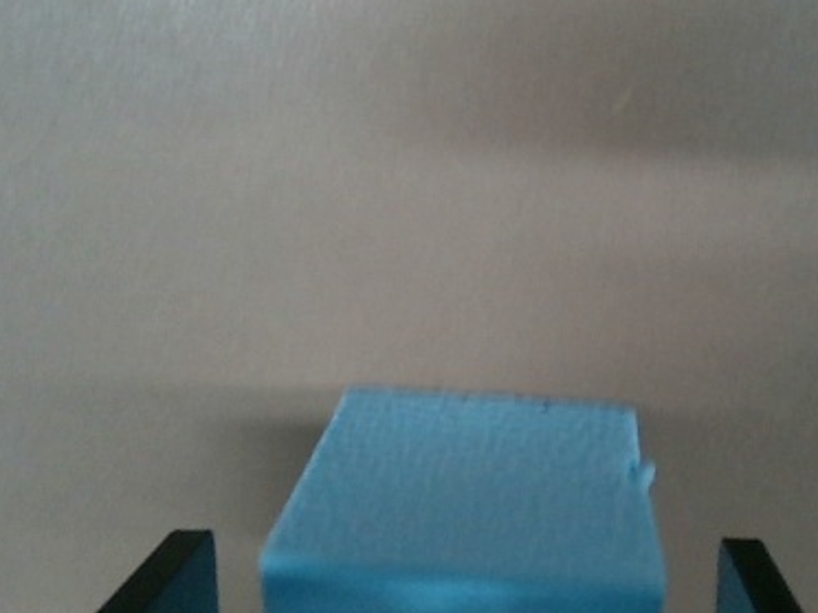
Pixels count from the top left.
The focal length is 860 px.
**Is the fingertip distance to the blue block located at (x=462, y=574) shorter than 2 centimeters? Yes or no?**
No

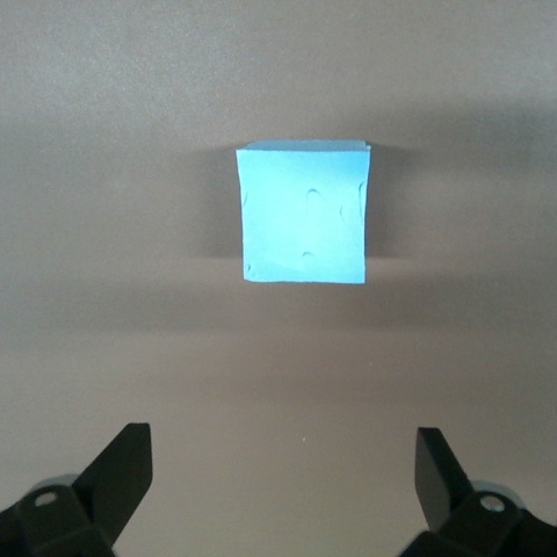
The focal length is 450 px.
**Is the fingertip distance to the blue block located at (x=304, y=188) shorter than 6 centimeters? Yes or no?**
No

